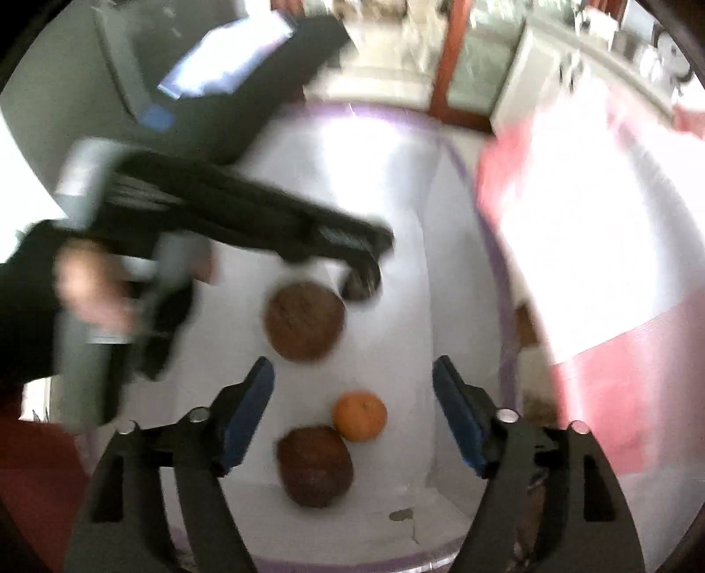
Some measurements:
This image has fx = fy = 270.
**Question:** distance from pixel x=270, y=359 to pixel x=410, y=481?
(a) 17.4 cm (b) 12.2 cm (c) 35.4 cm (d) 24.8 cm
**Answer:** (a)

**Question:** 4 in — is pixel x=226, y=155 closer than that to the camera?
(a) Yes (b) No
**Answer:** (a)

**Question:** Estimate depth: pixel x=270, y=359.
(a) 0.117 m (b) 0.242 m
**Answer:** (b)

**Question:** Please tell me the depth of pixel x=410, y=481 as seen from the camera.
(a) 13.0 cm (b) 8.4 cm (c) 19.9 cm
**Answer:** (c)

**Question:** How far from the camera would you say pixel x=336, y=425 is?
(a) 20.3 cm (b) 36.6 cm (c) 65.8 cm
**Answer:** (a)

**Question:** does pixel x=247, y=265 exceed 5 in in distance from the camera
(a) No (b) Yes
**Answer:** (b)

